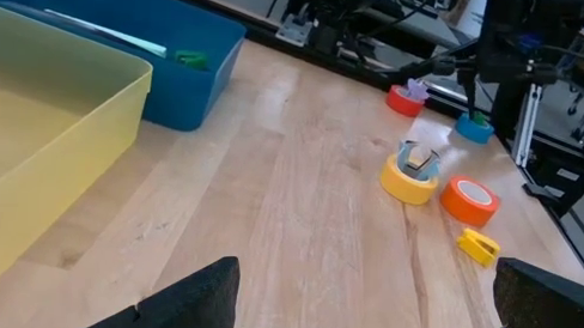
How far from the camera would you say the yellow tape roll located at (411, 190) is?
Answer: ~0.412 m
Can the hand, opened 0.03 m, get around the orange tape located at (469, 201)? True or false?
Answer: false
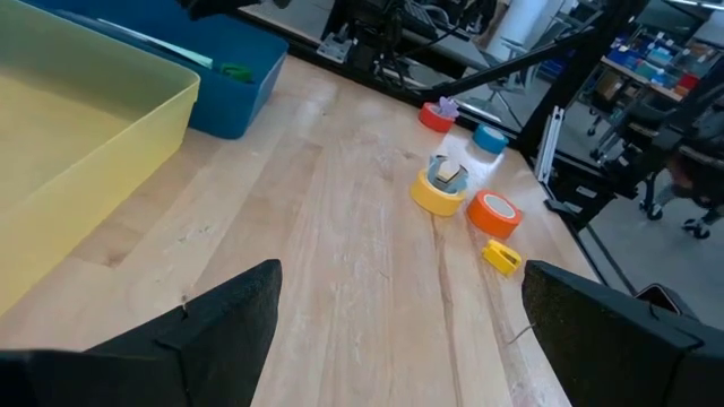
How far from the camera would you say the yellow tape roll located at (438, 202) is?
Answer: ~0.414 m
